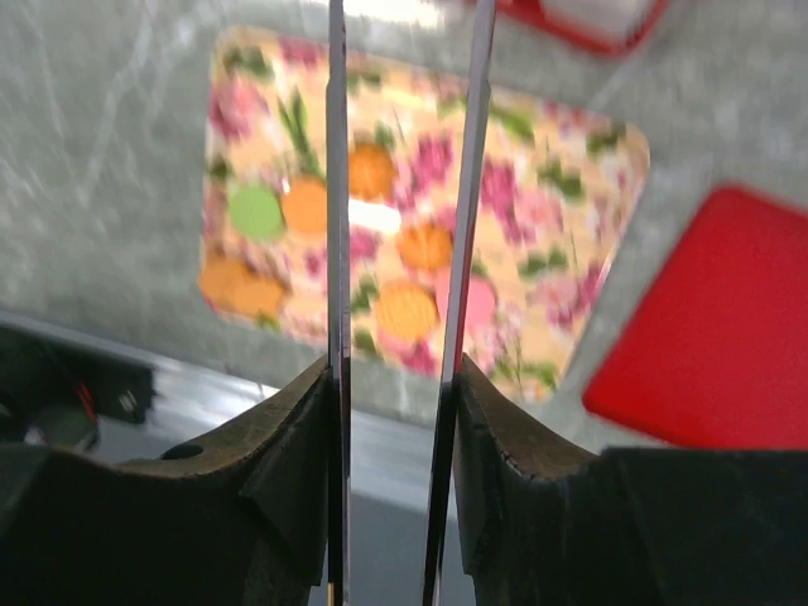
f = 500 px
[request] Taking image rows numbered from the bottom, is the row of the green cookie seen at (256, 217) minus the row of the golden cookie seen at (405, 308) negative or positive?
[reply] Positive.
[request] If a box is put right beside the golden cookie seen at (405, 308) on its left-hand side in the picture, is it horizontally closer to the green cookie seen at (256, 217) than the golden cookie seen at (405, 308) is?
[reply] Yes.
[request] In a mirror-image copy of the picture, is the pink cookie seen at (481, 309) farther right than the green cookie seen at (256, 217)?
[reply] No.
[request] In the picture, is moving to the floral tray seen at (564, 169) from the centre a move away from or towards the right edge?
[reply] Towards.
